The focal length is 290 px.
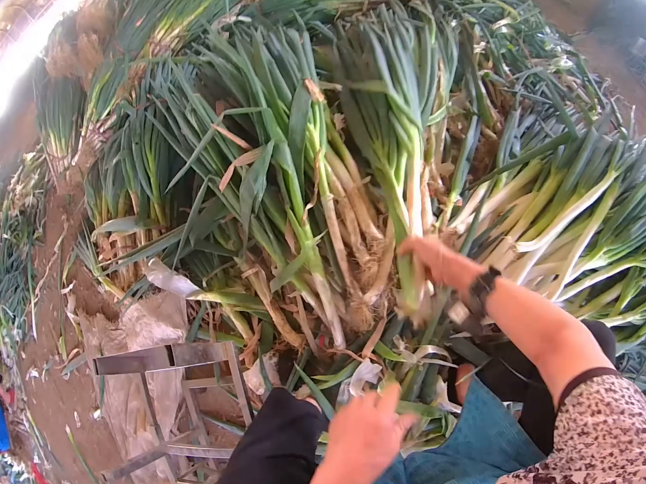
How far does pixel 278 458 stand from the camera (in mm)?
328

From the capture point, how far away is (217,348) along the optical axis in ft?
1.801

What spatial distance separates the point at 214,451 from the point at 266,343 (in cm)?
31.8

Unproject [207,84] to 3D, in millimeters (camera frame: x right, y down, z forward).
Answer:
(-367, -487, 727)

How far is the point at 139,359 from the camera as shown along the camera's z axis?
59.8 cm

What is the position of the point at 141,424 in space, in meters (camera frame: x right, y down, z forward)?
(-0.675, 0.623, 0.703)

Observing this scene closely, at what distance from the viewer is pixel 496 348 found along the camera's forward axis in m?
0.560

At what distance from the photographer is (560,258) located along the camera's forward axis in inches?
20.29

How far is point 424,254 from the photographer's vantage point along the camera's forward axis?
439mm

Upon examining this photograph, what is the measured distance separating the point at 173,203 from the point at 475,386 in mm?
986

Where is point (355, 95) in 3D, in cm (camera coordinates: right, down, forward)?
(8.2, -41.3, 72.1)

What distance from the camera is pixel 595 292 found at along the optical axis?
1.677ft

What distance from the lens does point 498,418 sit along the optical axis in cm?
34.1

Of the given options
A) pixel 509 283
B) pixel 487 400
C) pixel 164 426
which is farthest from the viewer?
pixel 164 426

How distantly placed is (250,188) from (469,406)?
64.3 centimetres

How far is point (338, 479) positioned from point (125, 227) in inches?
36.05

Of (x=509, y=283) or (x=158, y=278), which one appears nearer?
(x=509, y=283)

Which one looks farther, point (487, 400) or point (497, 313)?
point (487, 400)

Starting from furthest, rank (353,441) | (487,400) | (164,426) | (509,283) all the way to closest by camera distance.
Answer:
1. (164,426)
2. (487,400)
3. (509,283)
4. (353,441)

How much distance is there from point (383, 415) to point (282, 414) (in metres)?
0.299

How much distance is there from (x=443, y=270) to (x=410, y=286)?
0.066 m

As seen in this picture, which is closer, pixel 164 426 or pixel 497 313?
pixel 497 313

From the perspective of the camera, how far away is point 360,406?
0.282 metres
